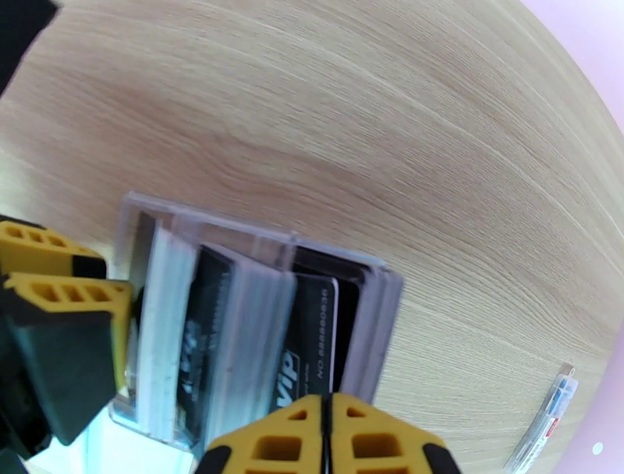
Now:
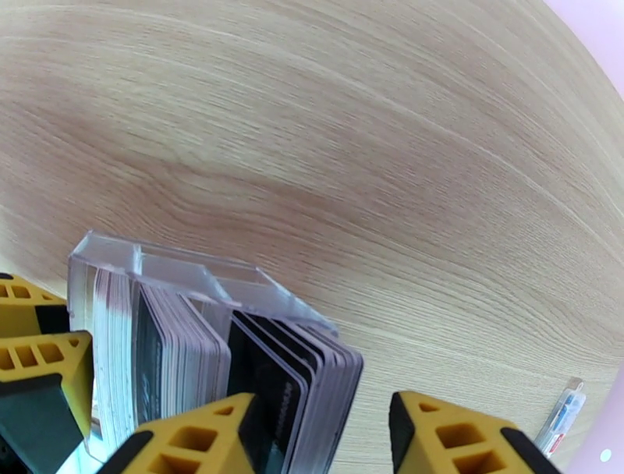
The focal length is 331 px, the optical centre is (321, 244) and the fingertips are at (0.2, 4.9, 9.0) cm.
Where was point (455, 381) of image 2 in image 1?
[462, 353]
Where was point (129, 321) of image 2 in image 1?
[189, 259]
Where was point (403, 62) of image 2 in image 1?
[420, 66]
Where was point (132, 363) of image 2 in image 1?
[184, 305]
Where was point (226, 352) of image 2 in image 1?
[291, 278]
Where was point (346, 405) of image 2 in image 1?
[389, 328]
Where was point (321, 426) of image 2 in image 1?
[369, 345]
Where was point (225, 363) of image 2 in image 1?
[289, 288]
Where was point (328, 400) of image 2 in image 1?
[375, 316]
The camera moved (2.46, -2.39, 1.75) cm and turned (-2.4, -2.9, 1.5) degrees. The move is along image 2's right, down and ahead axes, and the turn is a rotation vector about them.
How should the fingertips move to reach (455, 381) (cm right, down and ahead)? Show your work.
Match in image 1: (462, 353)
Lens distortion: too large to triangulate
Depth by eye ≈ 18.7 cm
Right of the camera ≈ 8.7 cm
Down from the camera ≈ 8.9 cm
Offset = (right, down, depth) - fingertips = (8.7, 8.9, 18.7) - (0.2, 4.9, 9.0) = (8.5, 4.0, 9.7) cm
Between the fingers? no
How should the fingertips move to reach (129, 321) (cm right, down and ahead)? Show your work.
Match in image 1: (189, 259)
Lens distortion: too large to triangulate
Depth by eye ≈ 9.1 cm
Right of the camera ≈ -6.3 cm
Down from the camera ≈ 2.5 cm
Offset = (right, down, depth) - fingertips = (-6.3, 2.5, 9.1) - (0.2, 4.9, 9.0) = (-6.5, -2.4, 0.1) cm
Between the fingers? no
